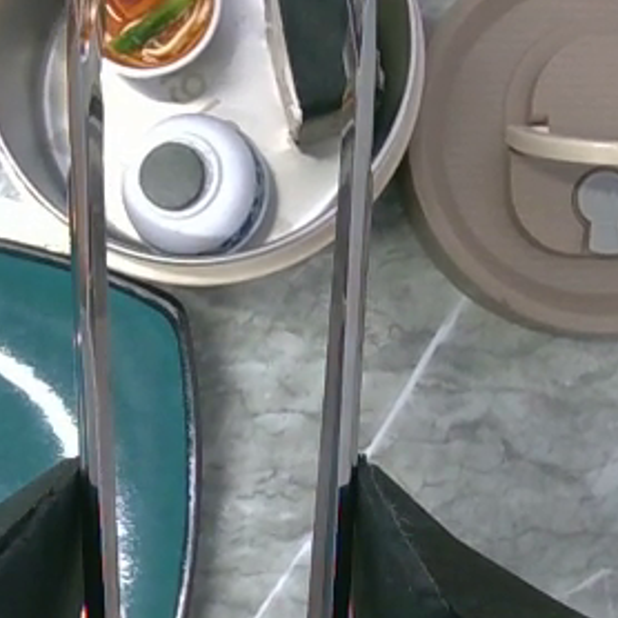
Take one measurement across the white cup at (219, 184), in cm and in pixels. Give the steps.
Actual span ≈ 4.3 cm
Opposite edges: (123, 184), (272, 184)
Apparent span = 272 − 123 = 149 px
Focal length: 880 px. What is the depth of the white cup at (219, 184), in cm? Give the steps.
Distance from the camera = focal length × actual span / apparent span = 880 × 4.3 / 149 = 25.4 cm
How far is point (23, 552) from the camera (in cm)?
10.6
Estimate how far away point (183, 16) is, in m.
0.239
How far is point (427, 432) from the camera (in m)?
0.273
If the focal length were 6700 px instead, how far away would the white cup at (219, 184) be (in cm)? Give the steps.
Distance from the camera = focal length × actual span / apparent span = 6700 × 4.3 / 149 = 193.4 cm
